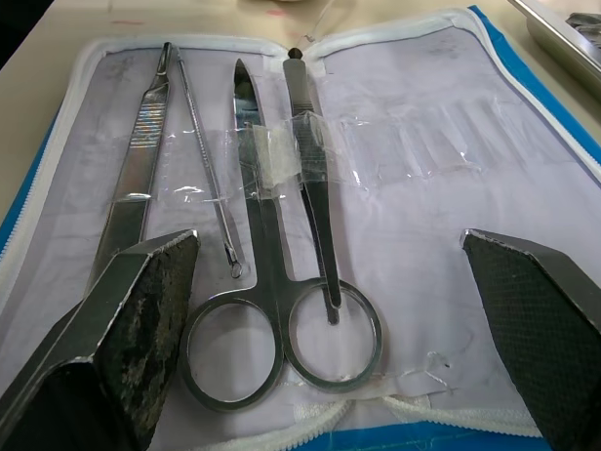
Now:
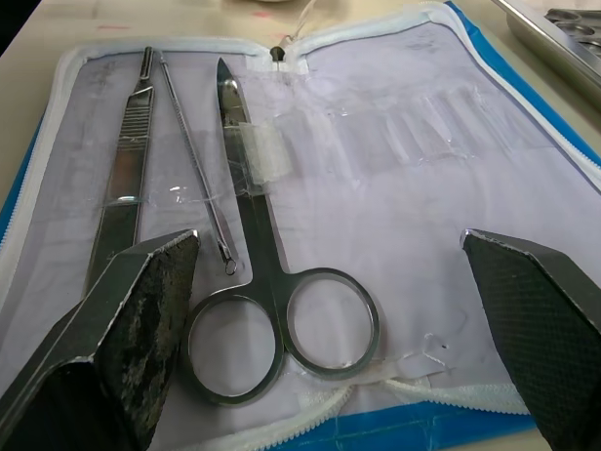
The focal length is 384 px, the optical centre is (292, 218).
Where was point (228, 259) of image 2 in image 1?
[234, 262]
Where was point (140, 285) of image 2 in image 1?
on the gripper
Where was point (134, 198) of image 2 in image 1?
[143, 195]
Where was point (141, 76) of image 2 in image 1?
[158, 72]
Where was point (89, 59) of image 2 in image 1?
[108, 52]
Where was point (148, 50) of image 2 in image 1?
[167, 45]
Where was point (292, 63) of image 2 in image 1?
[309, 65]
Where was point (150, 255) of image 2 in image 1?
on the gripper
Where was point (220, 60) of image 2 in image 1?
[239, 59]
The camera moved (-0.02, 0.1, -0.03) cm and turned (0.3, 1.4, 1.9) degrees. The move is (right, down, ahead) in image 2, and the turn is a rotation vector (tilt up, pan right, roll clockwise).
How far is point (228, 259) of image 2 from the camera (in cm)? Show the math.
Match in image 1: (234, 262)
Lens distortion: small
With the camera's turn undone = (234, 262) rotated by (-0.3, -1.4, -1.9) degrees = (226, 266)
Disparity in y = 266 − 259 = 7 px, too small to triangulate
Depth by eye ≈ 10.2 cm
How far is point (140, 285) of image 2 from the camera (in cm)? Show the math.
Match in image 1: it moves with the camera, so can't triangulate
Depth by eye ≈ 6.5 cm
